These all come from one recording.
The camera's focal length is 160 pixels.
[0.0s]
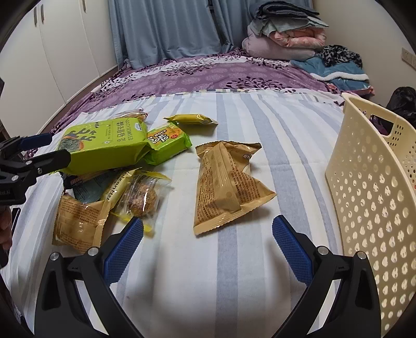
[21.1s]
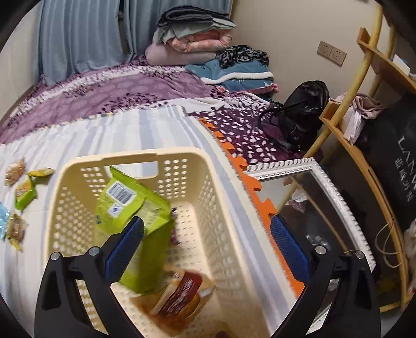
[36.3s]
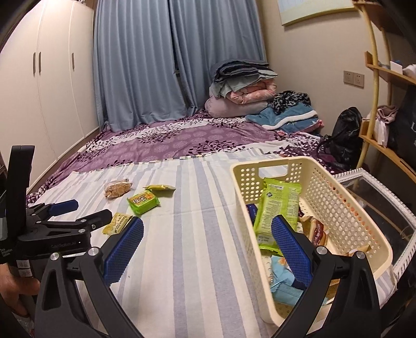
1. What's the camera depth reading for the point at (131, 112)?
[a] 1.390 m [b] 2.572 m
a
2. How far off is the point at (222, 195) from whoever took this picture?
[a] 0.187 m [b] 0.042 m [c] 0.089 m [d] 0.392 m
d
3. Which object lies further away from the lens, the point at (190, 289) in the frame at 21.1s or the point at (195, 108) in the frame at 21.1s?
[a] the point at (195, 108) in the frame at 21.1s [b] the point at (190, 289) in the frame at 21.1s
a
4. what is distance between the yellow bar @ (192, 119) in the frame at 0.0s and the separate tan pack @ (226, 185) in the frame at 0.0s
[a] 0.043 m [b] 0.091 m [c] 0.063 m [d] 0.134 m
d
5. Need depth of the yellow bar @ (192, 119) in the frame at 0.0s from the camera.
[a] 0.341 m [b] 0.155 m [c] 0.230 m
c
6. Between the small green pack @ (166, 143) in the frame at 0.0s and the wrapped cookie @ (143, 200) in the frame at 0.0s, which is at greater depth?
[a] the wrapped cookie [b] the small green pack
b
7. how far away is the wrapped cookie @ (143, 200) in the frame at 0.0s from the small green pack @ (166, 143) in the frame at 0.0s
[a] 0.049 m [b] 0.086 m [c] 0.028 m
b
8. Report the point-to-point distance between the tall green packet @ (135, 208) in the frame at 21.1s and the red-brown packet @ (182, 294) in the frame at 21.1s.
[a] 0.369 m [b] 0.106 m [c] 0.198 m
b
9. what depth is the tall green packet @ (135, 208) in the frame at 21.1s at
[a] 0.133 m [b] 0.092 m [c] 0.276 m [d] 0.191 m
a
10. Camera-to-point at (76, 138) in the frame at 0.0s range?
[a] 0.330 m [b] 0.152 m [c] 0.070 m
b
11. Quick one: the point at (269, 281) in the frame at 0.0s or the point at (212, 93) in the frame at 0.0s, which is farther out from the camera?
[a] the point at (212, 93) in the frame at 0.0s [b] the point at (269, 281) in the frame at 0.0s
a
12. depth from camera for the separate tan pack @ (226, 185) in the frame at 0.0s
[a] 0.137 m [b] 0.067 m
a
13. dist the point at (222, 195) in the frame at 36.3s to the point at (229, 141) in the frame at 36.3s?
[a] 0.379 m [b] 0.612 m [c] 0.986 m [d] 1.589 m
b
